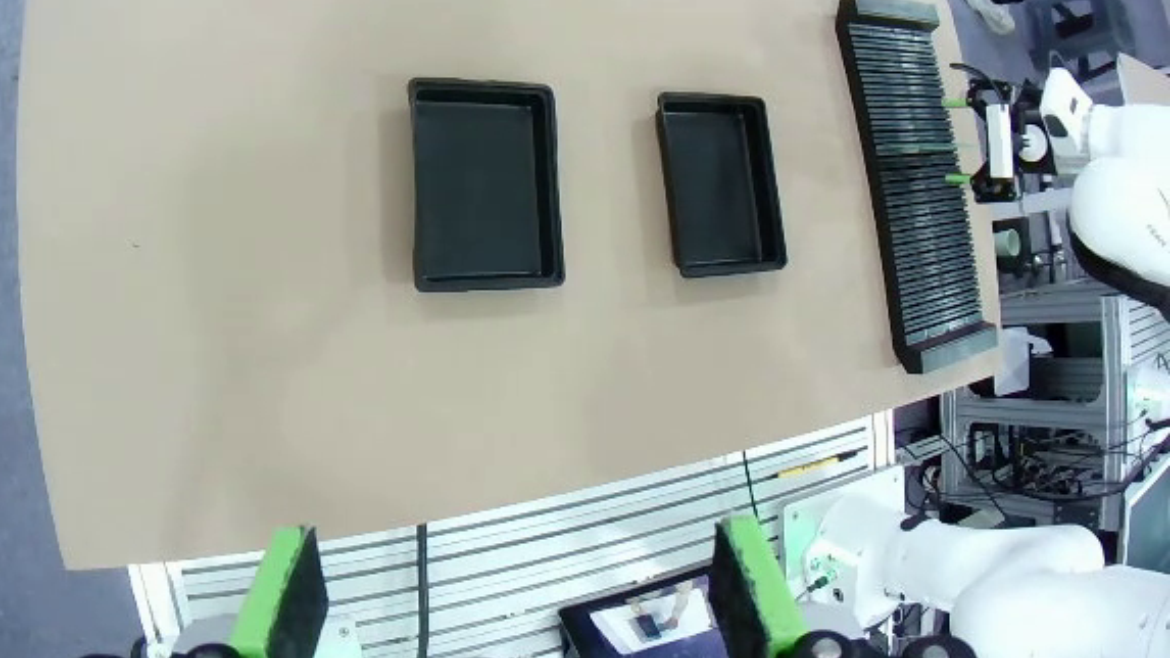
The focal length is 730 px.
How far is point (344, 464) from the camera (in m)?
0.625
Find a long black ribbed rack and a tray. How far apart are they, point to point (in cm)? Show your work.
Long black ribbed rack: at (921, 221), depth: about 84.4 cm
Tray: at (482, 133), depth: about 67.2 cm
Gap in the image plane: about 55.6 cm
Depth gap = 84.4 - 67.2 = 17.2 cm
Distance = sqrt(gap in the image plane^2 + depth gap^2) = sqrt(55.6^2 + 17.2^2) = 58.2 cm
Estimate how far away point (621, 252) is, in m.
0.719
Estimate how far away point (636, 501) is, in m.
0.872
